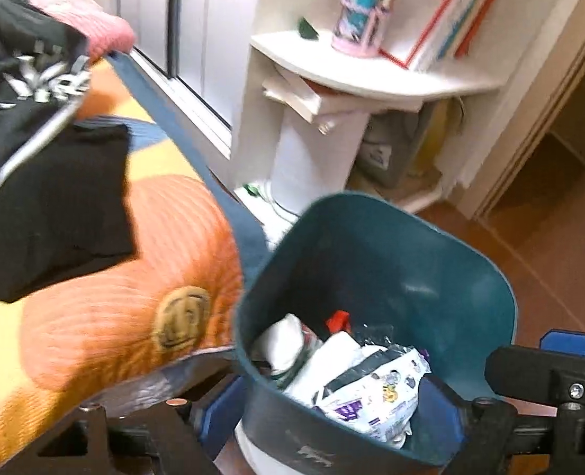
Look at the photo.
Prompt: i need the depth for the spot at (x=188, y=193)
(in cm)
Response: Looks like 43.9 cm.

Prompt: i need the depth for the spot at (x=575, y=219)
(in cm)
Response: Looks like 125.2 cm.

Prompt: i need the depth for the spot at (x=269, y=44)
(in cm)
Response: Looks like 67.9 cm.

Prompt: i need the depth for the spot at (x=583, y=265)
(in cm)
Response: Looks like 108.6 cm.

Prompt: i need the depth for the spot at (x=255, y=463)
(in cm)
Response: Looks like 47.0 cm.

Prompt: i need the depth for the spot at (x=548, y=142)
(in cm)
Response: Looks like 163.4 cm.

